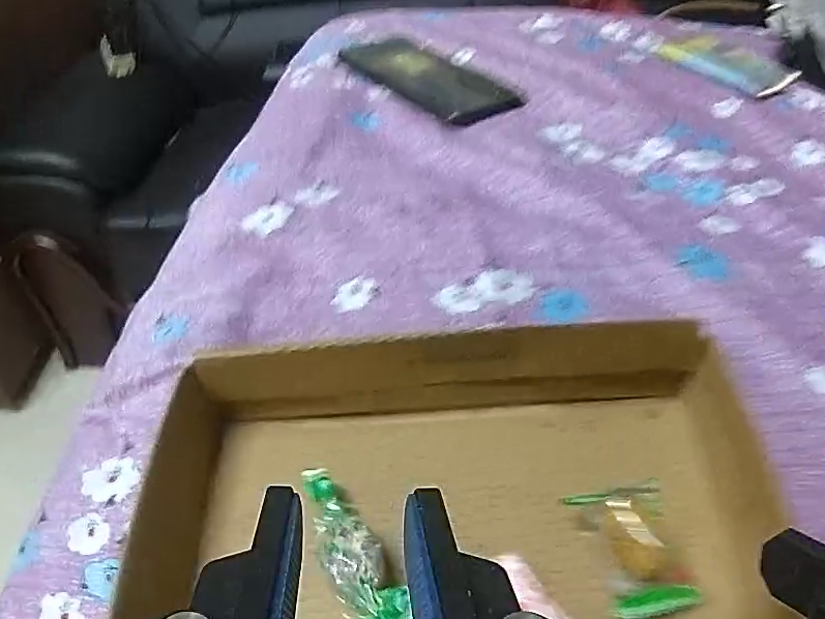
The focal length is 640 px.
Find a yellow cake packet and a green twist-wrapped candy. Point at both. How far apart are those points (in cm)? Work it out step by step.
Yellow cake packet: at (637, 557), depth ≈ 18.0 cm
Green twist-wrapped candy: at (352, 562), depth ≈ 19.5 cm
Offset across the image ≈ 9.0 cm
Depth offset = 19.5 - 18.0 = 1.5 cm
Distance = √(offset across the image² + depth offset²) = √(9.0² + 1.5²) = 9.1 cm
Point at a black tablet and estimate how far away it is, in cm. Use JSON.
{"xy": [430, 81], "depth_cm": 44.8}
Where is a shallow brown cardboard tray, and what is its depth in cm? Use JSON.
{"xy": [440, 360], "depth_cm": 23.4}
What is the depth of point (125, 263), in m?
1.146
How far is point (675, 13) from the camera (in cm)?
105.2
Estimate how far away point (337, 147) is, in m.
0.400
